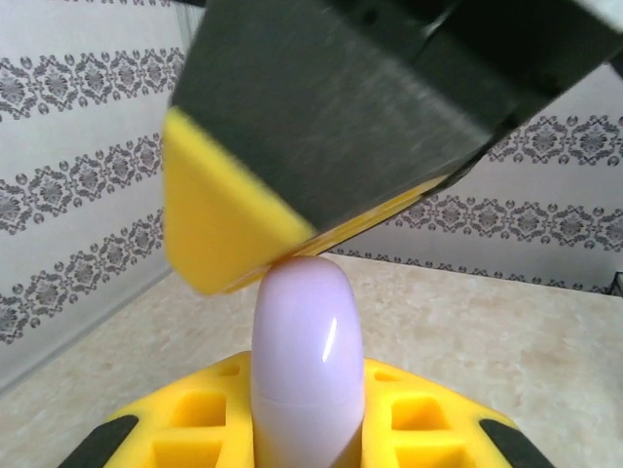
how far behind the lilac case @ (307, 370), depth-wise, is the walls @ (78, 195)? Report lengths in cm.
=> 50.4 cm.
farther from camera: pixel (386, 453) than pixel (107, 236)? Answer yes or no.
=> No.
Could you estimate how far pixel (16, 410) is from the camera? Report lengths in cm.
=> 44.7 cm.
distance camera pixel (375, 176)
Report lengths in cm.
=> 6.2 cm.
